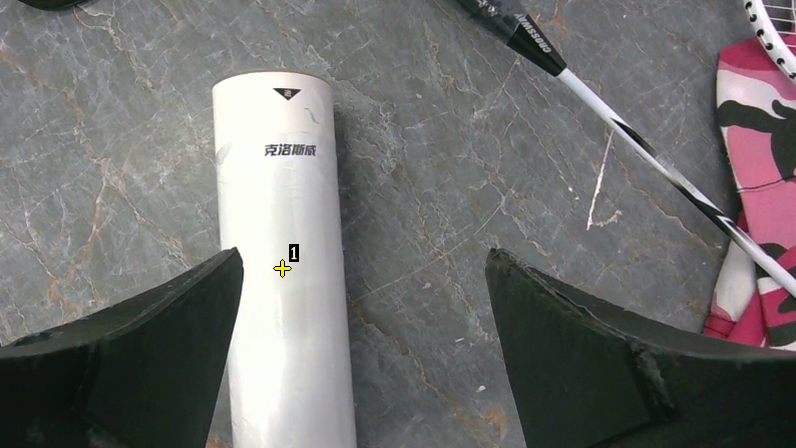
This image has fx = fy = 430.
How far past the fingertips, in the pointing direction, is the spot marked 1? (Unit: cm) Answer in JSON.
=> {"result_cm": 3.0}
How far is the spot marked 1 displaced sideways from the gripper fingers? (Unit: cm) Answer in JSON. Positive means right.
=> {"right_cm": -4.1}
